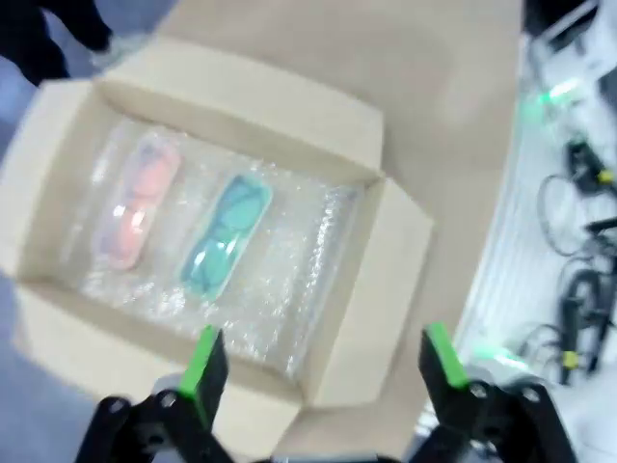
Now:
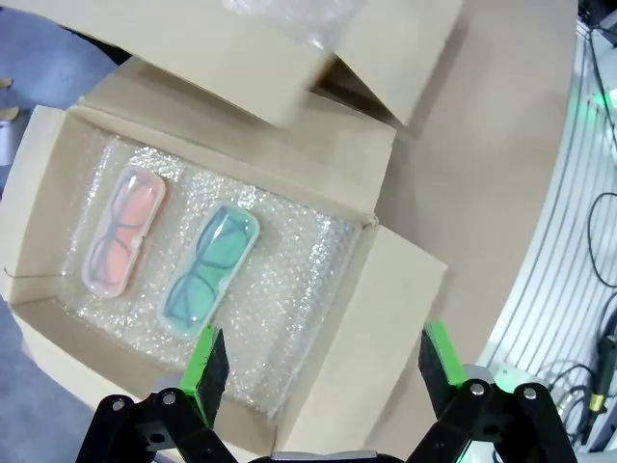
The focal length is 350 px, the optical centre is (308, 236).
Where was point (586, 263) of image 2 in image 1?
[541, 235]
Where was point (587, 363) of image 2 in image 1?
[553, 323]
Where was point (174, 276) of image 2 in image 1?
[191, 241]
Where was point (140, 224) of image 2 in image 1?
[155, 194]
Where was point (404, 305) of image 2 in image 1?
[407, 247]
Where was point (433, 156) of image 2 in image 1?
[413, 135]
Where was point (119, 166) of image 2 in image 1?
[130, 142]
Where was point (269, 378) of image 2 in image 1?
[286, 334]
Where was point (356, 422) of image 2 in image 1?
[376, 359]
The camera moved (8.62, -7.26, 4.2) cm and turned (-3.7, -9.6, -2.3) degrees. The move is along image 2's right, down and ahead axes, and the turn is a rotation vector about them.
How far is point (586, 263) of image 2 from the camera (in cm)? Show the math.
Match in image 1: (541, 235)
Lens distortion: too large to triangulate
Depth by eye ≈ 53.3 cm
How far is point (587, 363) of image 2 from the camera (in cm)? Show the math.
Match in image 1: (553, 323)
Lens distortion: too large to triangulate
Depth by eye ≈ 51.8 cm
